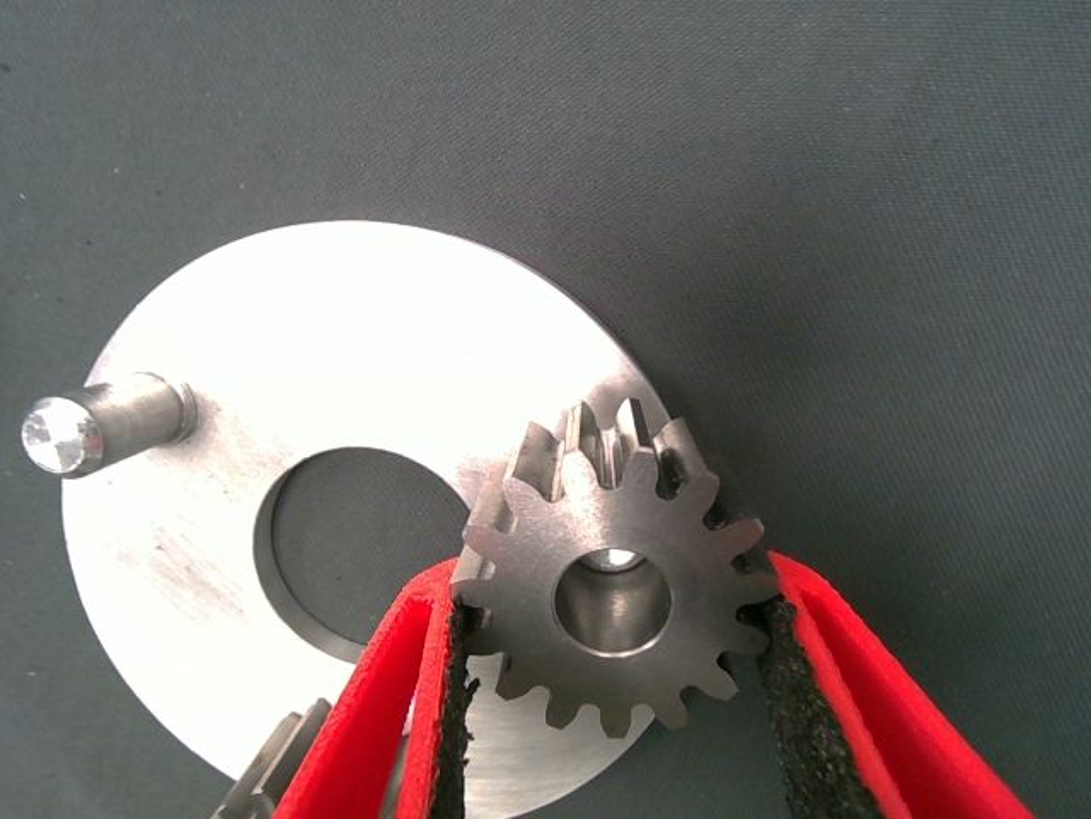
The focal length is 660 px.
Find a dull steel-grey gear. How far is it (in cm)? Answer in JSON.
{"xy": [600, 579], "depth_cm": 9.6}
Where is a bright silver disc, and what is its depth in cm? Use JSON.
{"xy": [411, 342], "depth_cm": 12.0}
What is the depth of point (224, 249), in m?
0.12
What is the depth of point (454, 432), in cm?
12.4
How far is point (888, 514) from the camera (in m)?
0.13
